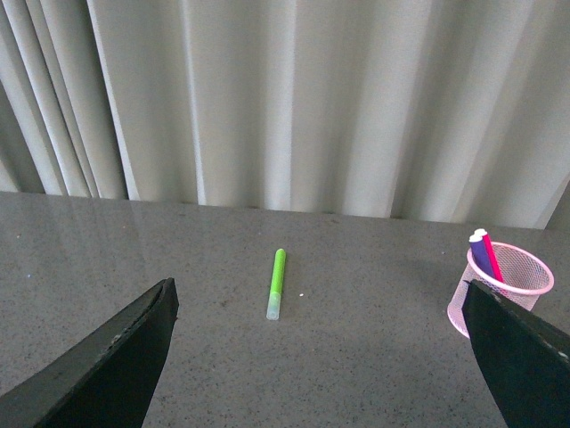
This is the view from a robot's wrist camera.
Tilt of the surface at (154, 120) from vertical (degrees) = 5
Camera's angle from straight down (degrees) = 61
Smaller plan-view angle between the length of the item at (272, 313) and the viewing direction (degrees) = 3
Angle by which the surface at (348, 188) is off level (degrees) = 86
